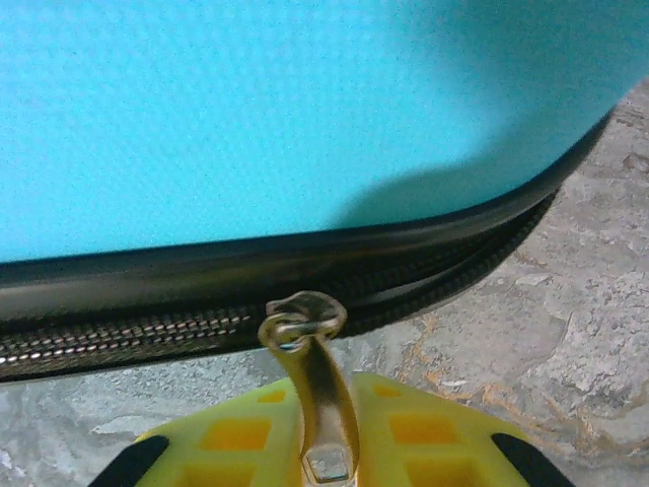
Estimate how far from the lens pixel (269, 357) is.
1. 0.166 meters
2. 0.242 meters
1
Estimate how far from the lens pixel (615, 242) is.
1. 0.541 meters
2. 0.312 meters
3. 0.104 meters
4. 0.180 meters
4
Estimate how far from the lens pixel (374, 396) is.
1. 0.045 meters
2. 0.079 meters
2
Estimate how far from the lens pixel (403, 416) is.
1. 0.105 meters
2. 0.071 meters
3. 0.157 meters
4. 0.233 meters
2
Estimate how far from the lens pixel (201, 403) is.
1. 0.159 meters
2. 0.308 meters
1
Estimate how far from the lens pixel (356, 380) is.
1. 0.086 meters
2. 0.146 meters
1
